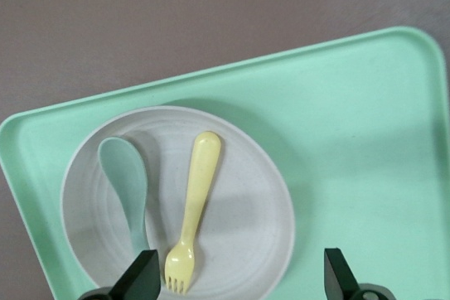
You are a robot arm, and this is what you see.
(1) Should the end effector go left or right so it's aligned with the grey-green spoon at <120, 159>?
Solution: left
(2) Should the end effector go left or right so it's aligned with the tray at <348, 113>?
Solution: right
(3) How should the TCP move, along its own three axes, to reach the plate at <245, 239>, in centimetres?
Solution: left by 0.4 cm / down by 4.3 cm / forward by 11.9 cm
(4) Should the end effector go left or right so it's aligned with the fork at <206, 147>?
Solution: left
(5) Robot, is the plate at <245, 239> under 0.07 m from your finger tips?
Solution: no
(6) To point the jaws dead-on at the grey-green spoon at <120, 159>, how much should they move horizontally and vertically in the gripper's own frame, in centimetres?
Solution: left by 10.9 cm / up by 3.1 cm
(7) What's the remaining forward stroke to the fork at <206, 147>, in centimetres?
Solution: 10.7 cm
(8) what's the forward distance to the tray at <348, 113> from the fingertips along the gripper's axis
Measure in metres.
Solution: 0.102 m
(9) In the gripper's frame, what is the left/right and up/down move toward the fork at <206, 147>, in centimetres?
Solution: left by 3.5 cm / up by 4.2 cm
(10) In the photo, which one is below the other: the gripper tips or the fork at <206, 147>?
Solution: the gripper tips
